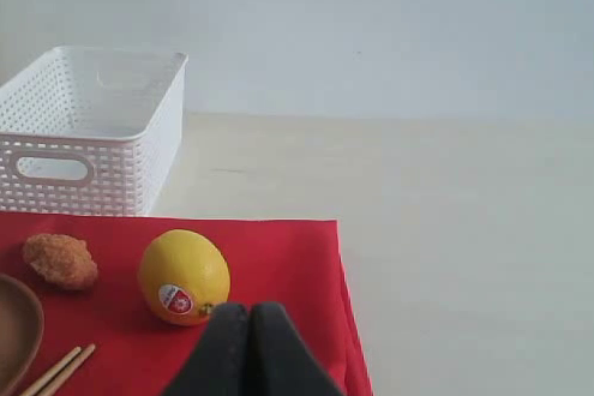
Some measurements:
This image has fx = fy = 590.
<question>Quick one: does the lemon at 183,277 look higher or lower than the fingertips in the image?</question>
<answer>Higher.</answer>
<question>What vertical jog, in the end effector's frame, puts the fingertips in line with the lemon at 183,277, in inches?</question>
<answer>4.3 in down.</answer>
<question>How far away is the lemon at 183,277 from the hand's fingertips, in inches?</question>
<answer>Approximately 9.7 in.</answer>
